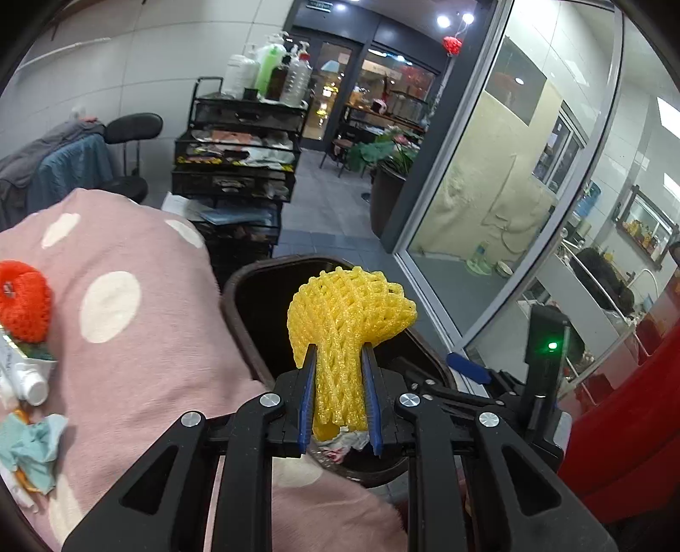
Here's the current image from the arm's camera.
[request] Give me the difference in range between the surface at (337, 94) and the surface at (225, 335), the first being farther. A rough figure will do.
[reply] Approximately 314 centimeters
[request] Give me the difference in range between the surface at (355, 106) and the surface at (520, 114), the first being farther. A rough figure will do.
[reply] Approximately 224 centimeters
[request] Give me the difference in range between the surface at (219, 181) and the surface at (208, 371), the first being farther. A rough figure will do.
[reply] Approximately 41 centimeters
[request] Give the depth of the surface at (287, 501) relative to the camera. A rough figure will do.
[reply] Approximately 11 centimeters
